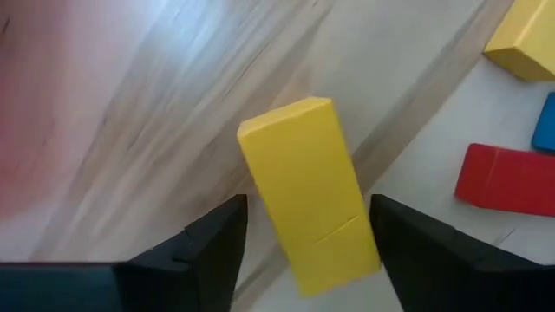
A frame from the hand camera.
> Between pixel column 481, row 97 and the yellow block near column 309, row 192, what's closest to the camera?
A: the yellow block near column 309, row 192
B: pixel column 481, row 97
A: the yellow block near column 309, row 192
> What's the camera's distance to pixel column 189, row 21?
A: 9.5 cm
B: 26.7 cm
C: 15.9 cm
A: 9.5 cm
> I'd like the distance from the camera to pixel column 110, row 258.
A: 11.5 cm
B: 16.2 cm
A: 11.5 cm
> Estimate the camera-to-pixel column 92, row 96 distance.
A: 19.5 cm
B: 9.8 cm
B: 9.8 cm
